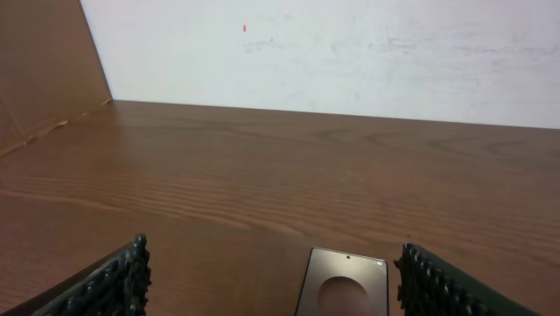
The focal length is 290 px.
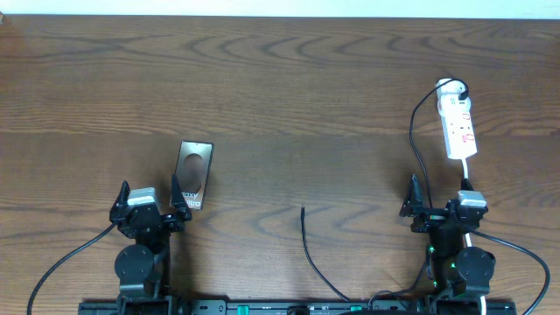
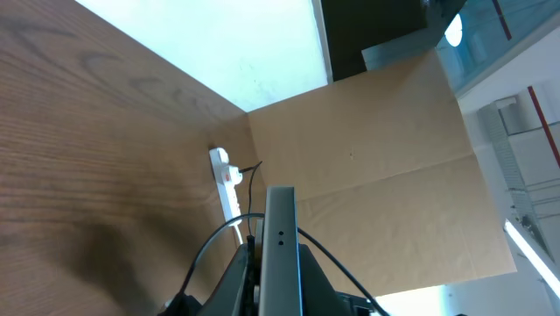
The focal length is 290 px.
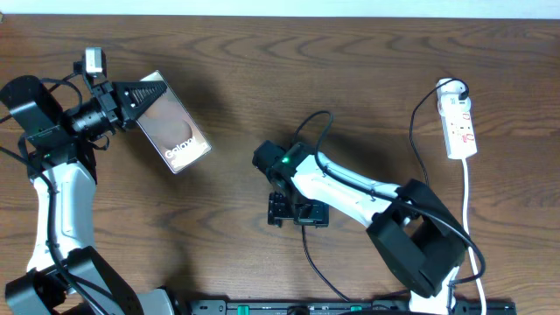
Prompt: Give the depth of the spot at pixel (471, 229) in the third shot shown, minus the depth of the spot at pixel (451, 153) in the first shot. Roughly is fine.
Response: 18 in

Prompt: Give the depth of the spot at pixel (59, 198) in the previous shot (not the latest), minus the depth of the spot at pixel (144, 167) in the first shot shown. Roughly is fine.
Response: -4 in

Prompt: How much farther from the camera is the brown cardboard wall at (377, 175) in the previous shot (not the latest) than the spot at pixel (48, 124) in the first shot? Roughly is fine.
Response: 19 in

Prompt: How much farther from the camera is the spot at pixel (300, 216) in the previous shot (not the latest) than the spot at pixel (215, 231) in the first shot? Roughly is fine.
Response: 30 in

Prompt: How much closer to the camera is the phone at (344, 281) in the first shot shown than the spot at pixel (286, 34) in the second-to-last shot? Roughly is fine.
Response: 18 in

